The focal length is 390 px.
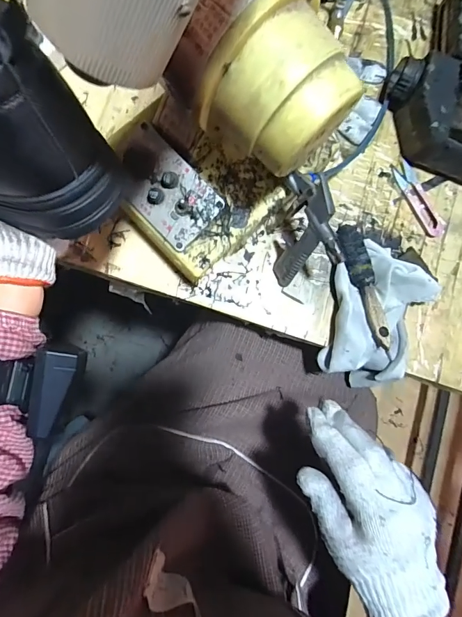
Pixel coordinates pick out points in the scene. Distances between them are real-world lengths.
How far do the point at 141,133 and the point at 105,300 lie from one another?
1.946 feet

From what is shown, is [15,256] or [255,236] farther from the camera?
[255,236]

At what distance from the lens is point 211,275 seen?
450mm

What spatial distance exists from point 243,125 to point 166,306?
63.2 centimetres

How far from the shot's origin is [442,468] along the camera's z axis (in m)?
1.004

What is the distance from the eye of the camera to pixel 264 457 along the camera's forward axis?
1.612ft

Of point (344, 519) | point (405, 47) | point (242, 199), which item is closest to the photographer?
point (344, 519)

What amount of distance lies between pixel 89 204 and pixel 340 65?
0.200 meters

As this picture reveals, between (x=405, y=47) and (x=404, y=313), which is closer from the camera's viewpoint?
(x=404, y=313)

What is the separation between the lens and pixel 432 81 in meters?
0.438

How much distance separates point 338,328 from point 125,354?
23.99 inches

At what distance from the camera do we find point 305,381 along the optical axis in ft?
1.675

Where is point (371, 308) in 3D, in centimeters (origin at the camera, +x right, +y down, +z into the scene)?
(15.7, 0.0, 44.1)

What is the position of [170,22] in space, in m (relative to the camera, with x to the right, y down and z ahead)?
(-0.026, -0.121, 0.167)

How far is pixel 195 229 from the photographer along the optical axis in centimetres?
38.2

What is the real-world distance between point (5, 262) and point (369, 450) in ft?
1.021

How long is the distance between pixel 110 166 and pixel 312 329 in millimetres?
282

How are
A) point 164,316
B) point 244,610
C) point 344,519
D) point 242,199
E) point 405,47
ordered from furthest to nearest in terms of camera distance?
1. point 164,316
2. point 405,47
3. point 242,199
4. point 344,519
5. point 244,610

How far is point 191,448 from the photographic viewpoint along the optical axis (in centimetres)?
44.7

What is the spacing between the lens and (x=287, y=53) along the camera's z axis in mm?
259

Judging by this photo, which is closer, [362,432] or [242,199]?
[362,432]

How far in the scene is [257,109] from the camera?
0.279 m

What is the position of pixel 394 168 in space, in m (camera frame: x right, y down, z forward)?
(0.205, -0.175, 0.494)
